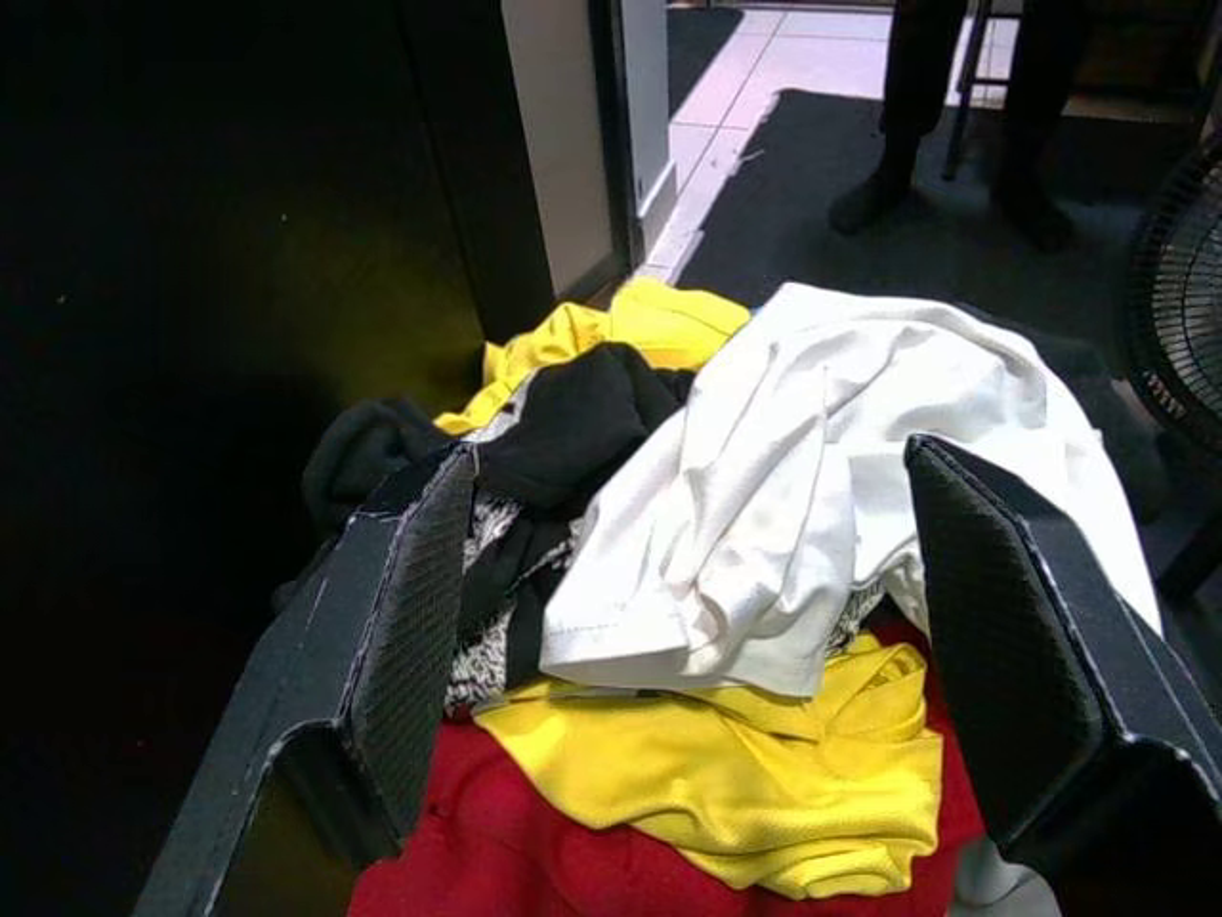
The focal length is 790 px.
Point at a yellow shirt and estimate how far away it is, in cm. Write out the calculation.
Pixel: (791, 797)
Endpoints: (562, 809), (940, 754)
Span in pixels = √((940 − 562)² + (809 − 754)²) = 382 px
Physical span ≈ 14.6 cm
Depth = focal length × physical span ÷ span in pixels = 790 × 14.6 ÷ 382 = 30.2 cm
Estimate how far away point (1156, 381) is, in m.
0.663
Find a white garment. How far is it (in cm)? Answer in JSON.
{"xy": [760, 507], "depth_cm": 26.9}
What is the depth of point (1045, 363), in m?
0.328
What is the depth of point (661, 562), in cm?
26.3
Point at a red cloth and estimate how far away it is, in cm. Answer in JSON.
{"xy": [489, 849], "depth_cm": 29.7}
